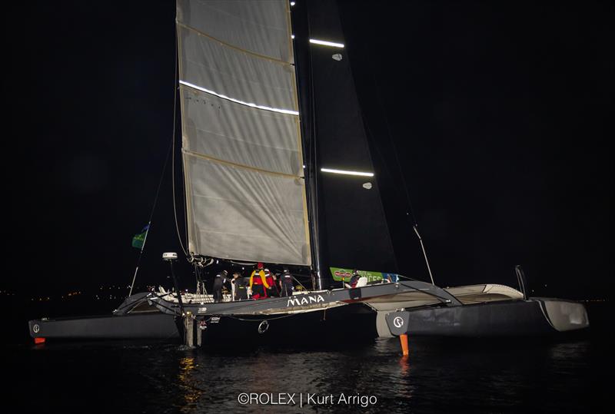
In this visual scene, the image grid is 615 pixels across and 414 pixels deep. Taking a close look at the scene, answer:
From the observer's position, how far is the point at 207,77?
1742cm

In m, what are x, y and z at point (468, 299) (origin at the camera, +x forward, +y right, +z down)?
(17.20, 5.26, 3.01)

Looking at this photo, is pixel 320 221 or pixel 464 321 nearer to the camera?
pixel 464 321

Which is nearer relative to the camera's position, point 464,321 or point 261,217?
point 464,321

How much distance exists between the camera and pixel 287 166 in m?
17.6

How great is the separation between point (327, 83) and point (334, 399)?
1277 cm

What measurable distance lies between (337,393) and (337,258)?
295 inches

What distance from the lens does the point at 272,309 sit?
13.9 meters

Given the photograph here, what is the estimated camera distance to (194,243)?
1600 cm

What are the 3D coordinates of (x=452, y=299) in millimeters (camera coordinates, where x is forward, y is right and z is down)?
(13555, 3728, 2393)

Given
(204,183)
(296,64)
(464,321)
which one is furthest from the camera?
(296,64)

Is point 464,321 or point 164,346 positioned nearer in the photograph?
point 464,321

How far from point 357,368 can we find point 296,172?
298 inches

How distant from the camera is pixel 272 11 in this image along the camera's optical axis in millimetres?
18969

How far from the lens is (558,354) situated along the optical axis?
13742mm

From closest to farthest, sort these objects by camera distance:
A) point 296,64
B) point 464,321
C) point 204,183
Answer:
1. point 464,321
2. point 204,183
3. point 296,64

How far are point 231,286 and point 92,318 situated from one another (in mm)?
4635

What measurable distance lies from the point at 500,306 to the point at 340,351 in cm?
468

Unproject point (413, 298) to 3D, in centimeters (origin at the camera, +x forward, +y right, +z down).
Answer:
(1539, 311, 267)

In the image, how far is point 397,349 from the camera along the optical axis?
15375 mm

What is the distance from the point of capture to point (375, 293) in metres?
13.2

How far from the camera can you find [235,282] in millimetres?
15664

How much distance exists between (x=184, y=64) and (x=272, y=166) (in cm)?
437
